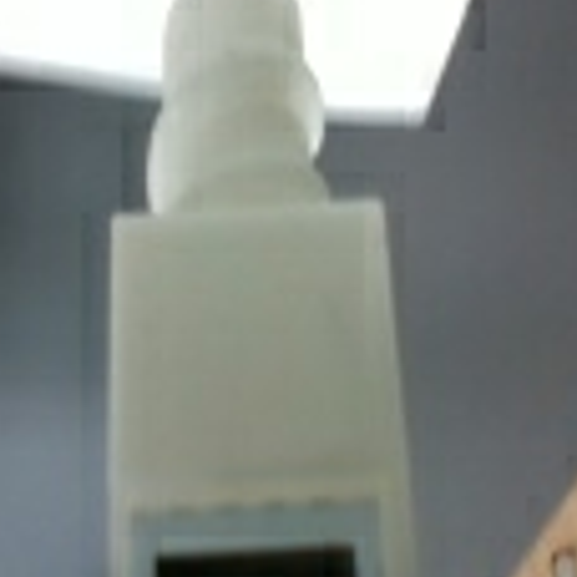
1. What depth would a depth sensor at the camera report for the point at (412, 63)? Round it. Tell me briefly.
The depth is 0.20 m.
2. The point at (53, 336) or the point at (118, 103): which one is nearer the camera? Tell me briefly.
The nearer one is the point at (118, 103).
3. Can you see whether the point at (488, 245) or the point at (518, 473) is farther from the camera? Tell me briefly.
Farther: the point at (518, 473)
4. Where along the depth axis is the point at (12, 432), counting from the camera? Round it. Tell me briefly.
Around 0.31 m.
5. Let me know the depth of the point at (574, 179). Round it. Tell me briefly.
It's roughly 0.27 m from the lens.
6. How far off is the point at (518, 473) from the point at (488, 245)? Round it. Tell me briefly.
Around 0.10 m.
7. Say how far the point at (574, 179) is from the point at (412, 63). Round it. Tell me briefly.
Close to 0.10 m.
